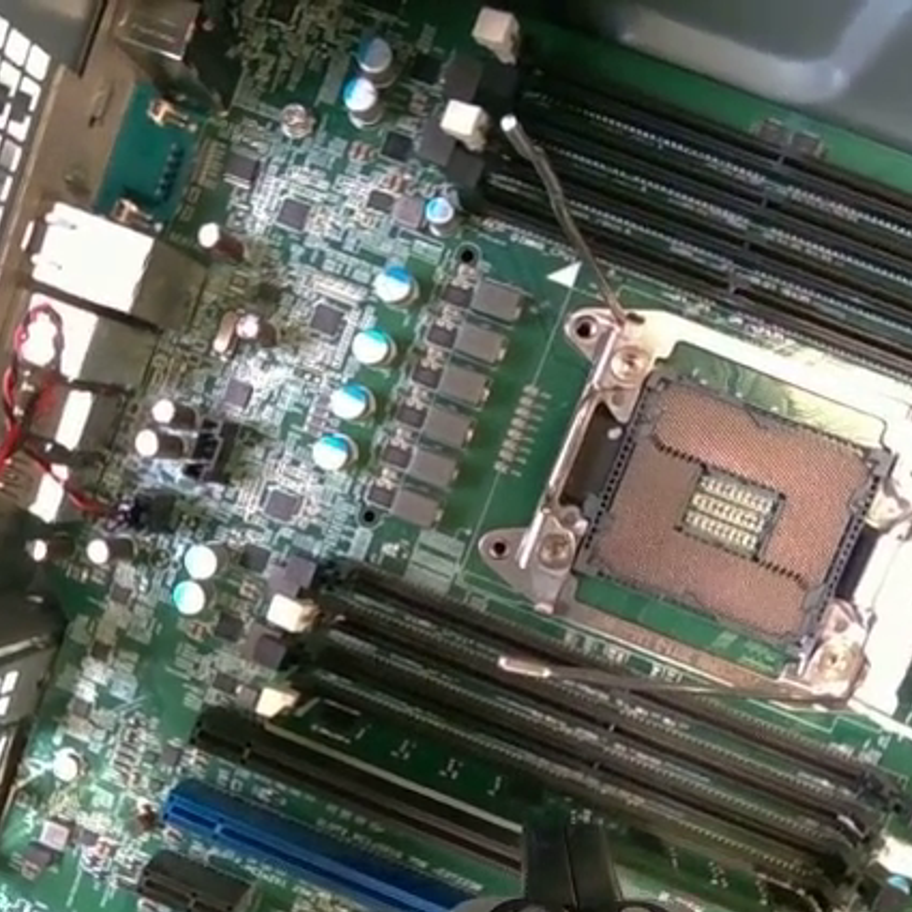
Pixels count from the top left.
If this photo were printed on thin paper and viewed from the front, which side would the motherboard near 777,574 be on, right or left?
(1) right
(2) left
(1)

Scanning the photo from its right edge to its left, does the centre come after or before the processor socket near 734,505?
(1) after
(2) before
(1)

